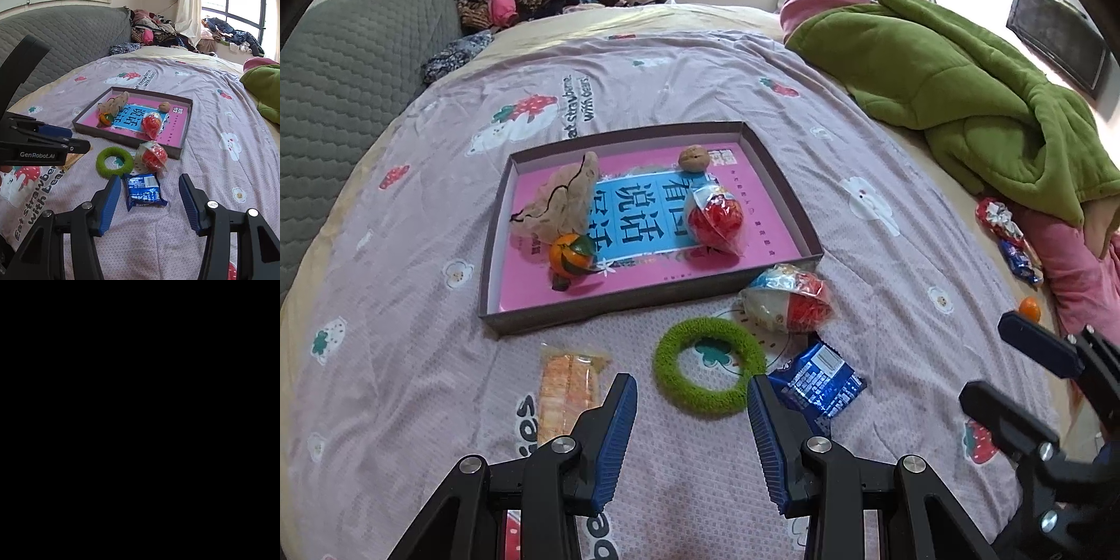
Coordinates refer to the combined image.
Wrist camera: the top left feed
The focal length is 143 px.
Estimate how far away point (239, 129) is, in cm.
37.6
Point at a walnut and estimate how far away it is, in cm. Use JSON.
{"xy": [164, 106], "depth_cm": 41.0}
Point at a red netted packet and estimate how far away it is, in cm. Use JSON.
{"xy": [150, 122], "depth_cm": 31.9}
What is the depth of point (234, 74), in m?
0.819
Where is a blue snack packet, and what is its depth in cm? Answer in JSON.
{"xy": [143, 191], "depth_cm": 22.3}
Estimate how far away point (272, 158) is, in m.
0.287
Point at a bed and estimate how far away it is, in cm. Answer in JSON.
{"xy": [210, 122], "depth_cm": 39.9}
